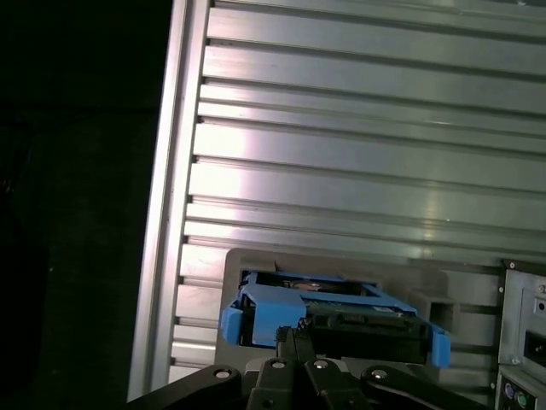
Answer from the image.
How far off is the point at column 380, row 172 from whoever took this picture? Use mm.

~336 mm

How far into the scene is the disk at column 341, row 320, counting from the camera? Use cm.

~17.9 cm

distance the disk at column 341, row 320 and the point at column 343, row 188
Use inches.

~7.1 in

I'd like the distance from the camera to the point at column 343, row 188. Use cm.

~33.6 cm

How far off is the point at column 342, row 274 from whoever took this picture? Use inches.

~12.0 in

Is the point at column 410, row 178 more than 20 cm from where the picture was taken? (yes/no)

Yes

